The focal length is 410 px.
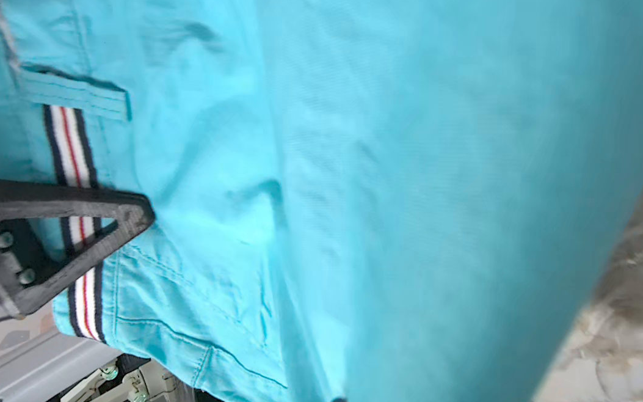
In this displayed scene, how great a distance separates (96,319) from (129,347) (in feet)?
0.078

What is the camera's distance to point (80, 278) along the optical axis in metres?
0.247

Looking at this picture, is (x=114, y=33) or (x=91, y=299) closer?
(x=114, y=33)

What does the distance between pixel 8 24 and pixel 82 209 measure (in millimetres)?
80

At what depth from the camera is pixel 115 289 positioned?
24.7 cm

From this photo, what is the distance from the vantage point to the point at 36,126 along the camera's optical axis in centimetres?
21.2

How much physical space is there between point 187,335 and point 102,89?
0.420 ft

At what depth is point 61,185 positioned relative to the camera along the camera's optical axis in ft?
0.722

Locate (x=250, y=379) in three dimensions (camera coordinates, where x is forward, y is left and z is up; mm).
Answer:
(237, 37, -91)

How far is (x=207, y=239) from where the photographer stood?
21.2 centimetres

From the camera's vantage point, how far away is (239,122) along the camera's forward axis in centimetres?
17.8

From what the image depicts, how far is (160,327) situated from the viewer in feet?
0.816

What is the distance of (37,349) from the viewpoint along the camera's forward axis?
45.8 cm

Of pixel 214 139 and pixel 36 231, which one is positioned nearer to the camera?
pixel 214 139

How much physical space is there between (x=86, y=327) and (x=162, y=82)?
0.154 metres

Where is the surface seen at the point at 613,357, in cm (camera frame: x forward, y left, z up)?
(22.8, -17.5, -8.7)

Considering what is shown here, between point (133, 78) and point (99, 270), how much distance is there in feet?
0.352

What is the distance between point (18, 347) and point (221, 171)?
40.1 centimetres

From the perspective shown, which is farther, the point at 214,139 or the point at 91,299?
the point at 91,299

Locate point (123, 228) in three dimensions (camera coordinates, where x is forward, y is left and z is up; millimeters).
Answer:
(220, 97, -12)

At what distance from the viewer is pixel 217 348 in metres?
0.240
